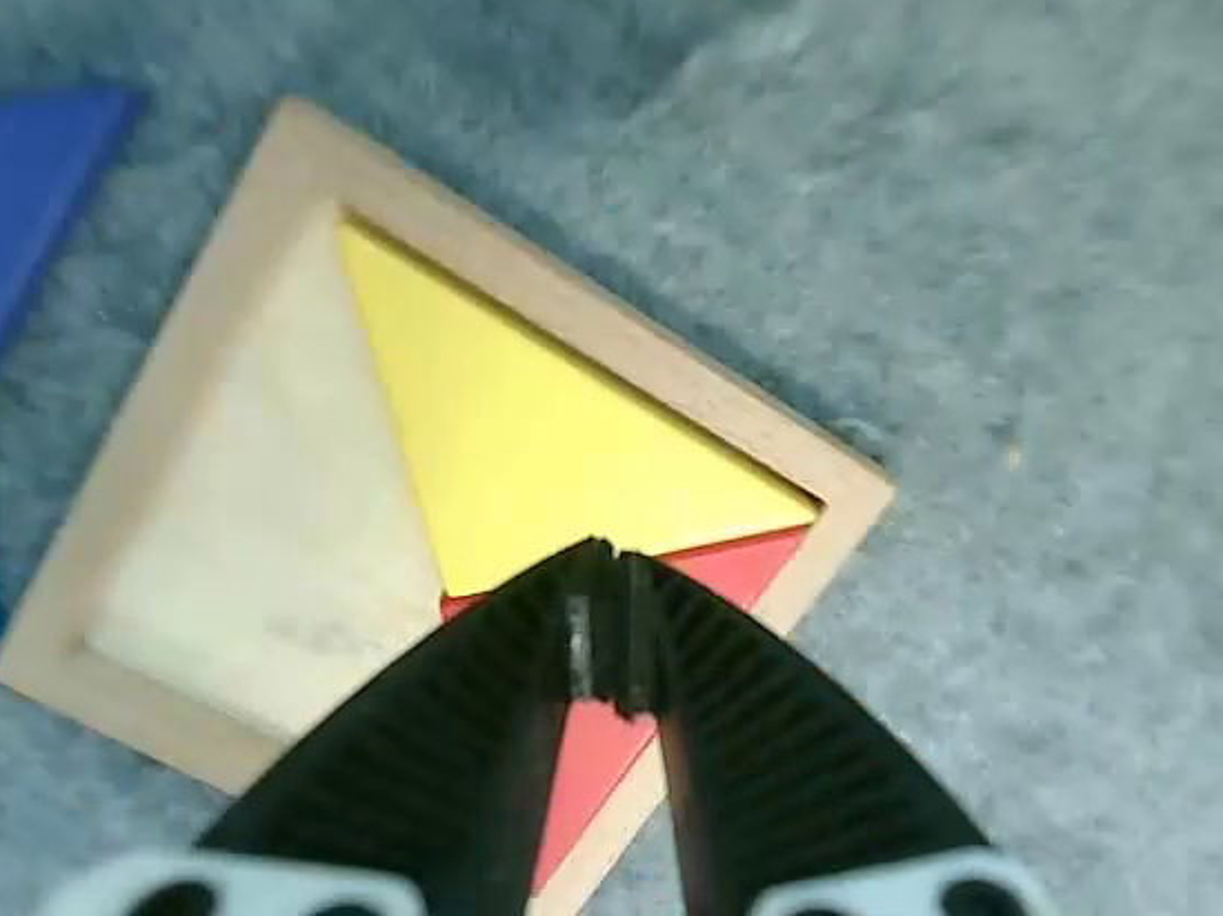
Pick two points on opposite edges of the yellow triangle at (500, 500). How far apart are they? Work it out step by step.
True size ≈ 5.0 cm
Endpoints: (445, 592), (586, 360)
Size in the image = √((586 - 445)² + (592 - 360)²) = 271 px
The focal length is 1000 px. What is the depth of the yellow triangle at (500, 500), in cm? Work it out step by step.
Distance = focal length × true size / size in the image = 1000 × 5.0 / 271 = 18.5 cm
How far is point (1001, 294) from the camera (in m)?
0.177
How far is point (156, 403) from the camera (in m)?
0.170
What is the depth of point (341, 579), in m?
0.188
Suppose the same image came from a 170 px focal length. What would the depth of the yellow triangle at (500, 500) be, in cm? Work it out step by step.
Distance = focal length × true size / size in the image = 170 × 5.0 / 271 = 3.1 cm
